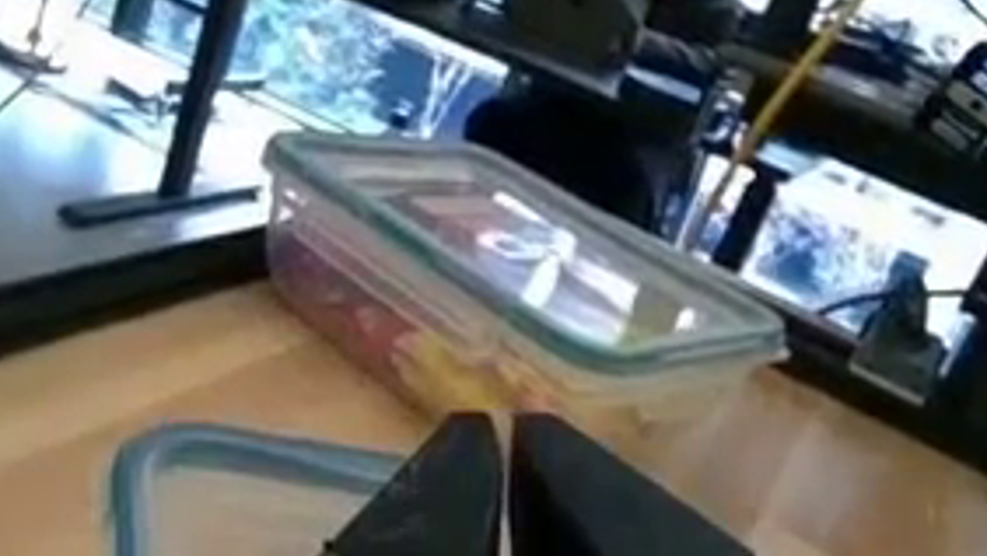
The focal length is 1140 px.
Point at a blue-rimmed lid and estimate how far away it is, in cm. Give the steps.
Position in the image: (628, 309)
Edges: (295, 133), (719, 356)
Apparent size = √((719 - 295)² + (356 - 133)²) = 479 px
True size ≈ 23.9 cm
Distance from the camera = focal length × true size / apparent size = 1140 × 23.9 / 479 = 56.9 cm
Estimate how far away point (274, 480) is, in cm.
29.6
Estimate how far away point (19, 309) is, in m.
0.448
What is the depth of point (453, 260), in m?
0.495
